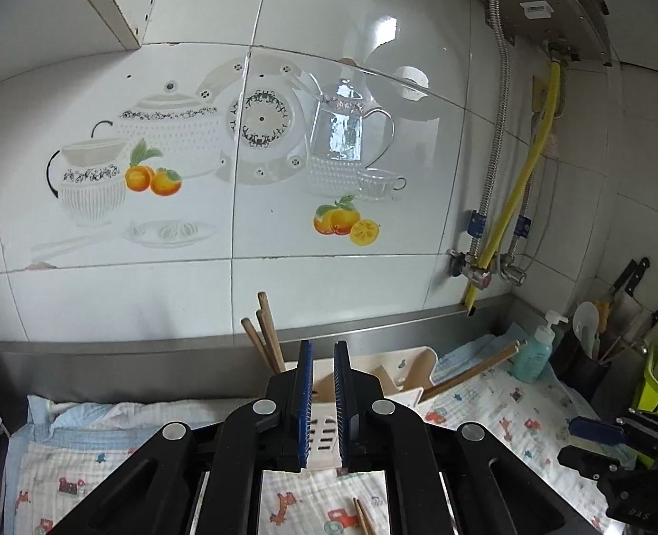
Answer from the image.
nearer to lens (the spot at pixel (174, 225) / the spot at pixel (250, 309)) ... the spot at pixel (174, 225)
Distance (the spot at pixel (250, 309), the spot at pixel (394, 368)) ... 20.2 cm
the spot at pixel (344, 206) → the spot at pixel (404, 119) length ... 14.9 cm
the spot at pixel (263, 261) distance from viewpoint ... 35.4 cm
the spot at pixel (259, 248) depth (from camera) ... 34.5 cm
